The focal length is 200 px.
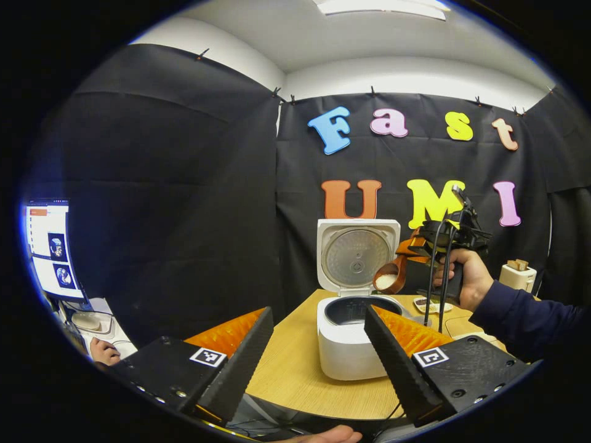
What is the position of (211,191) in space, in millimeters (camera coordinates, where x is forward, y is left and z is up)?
(823, 384, 154)

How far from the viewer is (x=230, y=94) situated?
0.82 m

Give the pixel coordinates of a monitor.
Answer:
[50, 253]

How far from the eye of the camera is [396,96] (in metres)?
0.91

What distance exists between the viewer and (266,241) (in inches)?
41.74

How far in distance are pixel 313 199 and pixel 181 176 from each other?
70.3 cm

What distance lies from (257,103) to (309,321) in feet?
4.26

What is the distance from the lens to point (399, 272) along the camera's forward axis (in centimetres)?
35.3

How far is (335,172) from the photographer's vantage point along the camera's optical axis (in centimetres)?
107.4

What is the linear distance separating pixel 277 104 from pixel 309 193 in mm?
752

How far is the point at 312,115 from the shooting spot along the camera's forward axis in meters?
1.12

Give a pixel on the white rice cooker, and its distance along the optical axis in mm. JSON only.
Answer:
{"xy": [344, 354], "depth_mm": 264}

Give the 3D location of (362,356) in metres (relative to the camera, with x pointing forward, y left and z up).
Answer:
(0.256, -0.107, -0.276)

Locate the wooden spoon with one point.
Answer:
(388, 281)

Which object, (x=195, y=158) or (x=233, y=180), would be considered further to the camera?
(x=233, y=180)

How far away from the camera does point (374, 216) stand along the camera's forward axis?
0.98 meters

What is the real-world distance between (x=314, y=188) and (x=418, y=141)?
706 mm

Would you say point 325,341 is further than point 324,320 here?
No

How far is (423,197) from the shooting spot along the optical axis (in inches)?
35.06

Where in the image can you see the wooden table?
(296, 381)

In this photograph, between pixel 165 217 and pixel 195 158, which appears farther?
pixel 195 158
